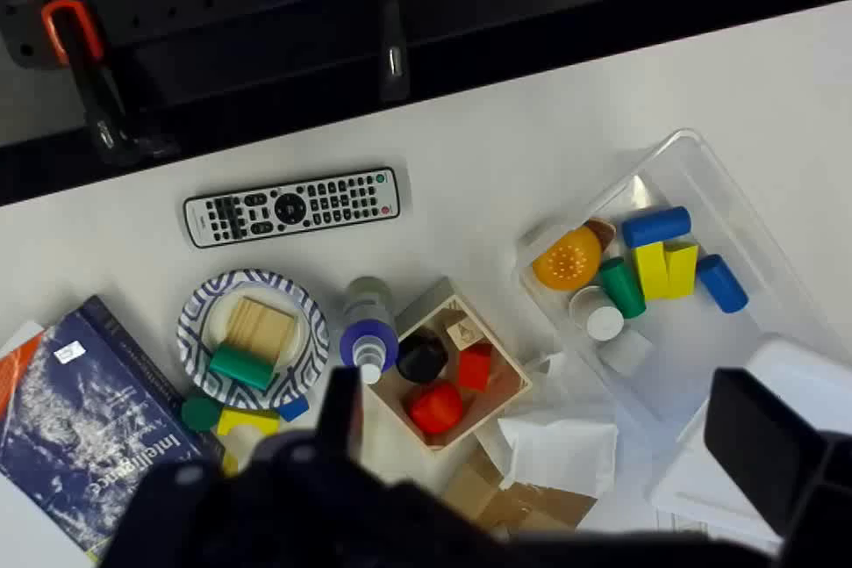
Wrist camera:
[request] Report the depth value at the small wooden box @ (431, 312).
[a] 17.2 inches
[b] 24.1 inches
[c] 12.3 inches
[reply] b
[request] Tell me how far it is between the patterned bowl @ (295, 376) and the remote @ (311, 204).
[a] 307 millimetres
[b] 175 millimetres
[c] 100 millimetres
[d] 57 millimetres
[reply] b
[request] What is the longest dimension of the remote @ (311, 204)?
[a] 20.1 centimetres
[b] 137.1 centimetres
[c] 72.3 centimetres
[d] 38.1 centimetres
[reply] a
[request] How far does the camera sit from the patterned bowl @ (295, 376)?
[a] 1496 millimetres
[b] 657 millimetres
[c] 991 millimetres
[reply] b
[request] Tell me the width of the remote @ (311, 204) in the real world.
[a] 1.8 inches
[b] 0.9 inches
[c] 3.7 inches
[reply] a
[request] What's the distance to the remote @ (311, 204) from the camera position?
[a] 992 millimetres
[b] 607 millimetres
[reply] b
